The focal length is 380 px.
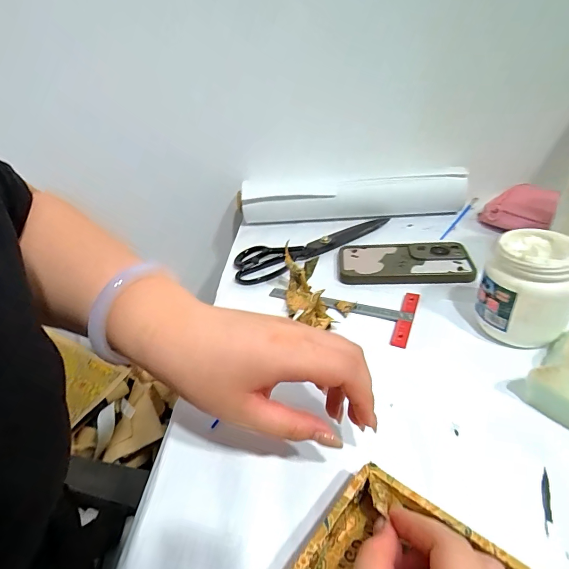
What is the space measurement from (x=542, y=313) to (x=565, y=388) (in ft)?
0.219

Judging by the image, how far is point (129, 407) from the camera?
0.743 metres

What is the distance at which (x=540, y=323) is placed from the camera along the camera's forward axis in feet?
1.089

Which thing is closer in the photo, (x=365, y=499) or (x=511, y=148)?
(x=365, y=499)

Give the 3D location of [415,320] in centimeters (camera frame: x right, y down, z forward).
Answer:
(13.9, 3.8, 39.9)

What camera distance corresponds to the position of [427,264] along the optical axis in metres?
0.468

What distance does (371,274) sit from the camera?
1.520ft

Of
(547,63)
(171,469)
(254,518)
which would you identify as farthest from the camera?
(547,63)

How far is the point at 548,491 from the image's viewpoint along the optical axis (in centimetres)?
25.6

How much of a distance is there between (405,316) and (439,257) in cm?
11.7

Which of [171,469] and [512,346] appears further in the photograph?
[512,346]

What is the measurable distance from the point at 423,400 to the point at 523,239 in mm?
182

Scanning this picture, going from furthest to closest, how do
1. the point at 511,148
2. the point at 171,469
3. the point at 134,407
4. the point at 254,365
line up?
1. the point at 511,148
2. the point at 134,407
3. the point at 171,469
4. the point at 254,365

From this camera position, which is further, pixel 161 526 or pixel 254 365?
pixel 161 526

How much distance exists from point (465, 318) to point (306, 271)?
0.176m

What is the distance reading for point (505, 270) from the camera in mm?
331

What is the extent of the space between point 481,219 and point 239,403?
1.584 feet

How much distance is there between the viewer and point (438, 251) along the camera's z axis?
48.7 centimetres

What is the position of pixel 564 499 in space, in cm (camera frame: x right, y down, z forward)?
(18.6, 14.3, 25.0)

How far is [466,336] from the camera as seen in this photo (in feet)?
1.226

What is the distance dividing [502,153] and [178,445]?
94.5cm

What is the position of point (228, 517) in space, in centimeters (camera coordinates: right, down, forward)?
(-3.8, 15.9, 25.7)

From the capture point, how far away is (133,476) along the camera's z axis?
486 millimetres
